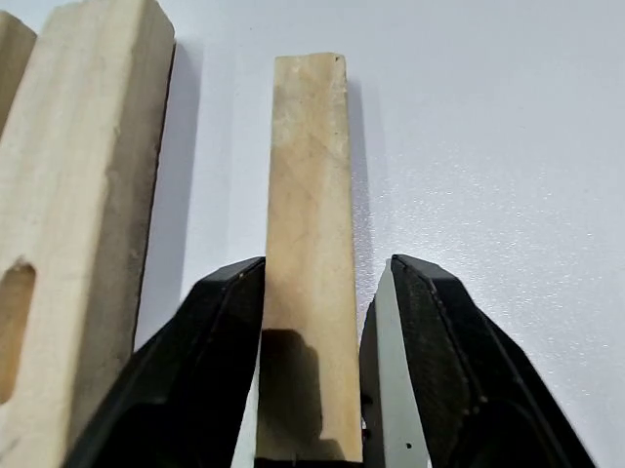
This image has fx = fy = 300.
Depth of the crossbar seen at (x=312, y=175) from the viewer, in cm? Answer in JSON.
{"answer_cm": 10.2}
Depth of point (x=595, y=265) from the viewer, in cm? Answer in JSON.
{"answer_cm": 10.3}
Depth of point (x=573, y=161) from the viewer, in cm? Answer in JSON.
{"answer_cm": 11.5}
Depth of point (x=583, y=362) from the viewer, in cm? Answer in JSON.
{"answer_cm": 9.4}
